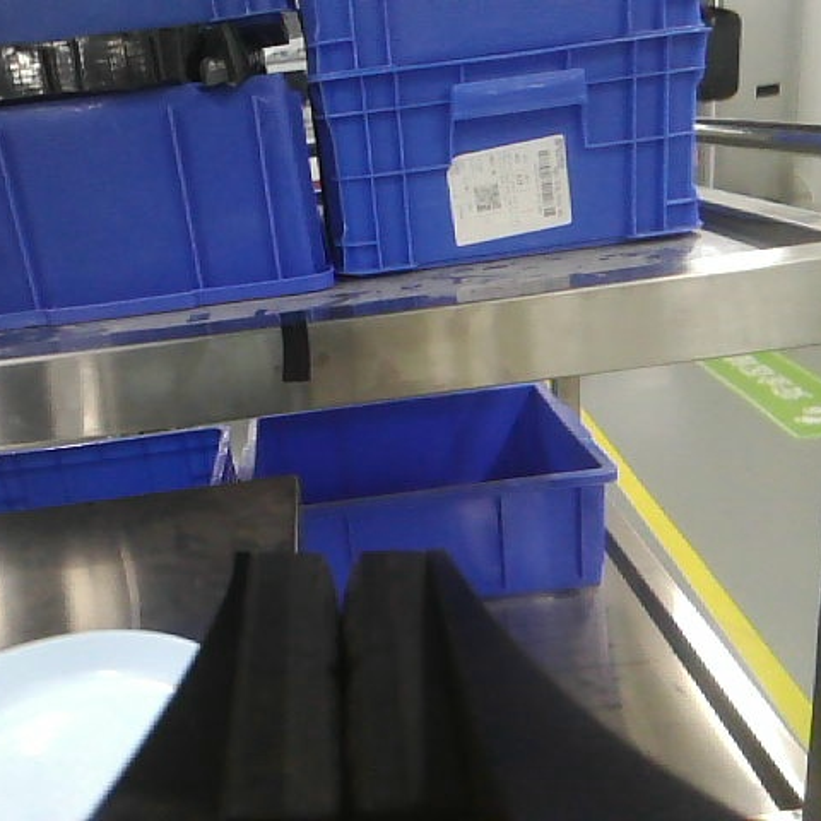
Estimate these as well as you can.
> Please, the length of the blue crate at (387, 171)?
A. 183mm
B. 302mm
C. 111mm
B.
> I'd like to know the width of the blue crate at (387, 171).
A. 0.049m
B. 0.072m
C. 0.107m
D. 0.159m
D.
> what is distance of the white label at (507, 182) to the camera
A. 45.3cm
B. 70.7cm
B.
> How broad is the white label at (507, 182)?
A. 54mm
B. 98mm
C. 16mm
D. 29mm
B.
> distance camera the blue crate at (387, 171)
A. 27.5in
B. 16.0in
A.
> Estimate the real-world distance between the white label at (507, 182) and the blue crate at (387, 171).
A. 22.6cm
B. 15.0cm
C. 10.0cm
C.
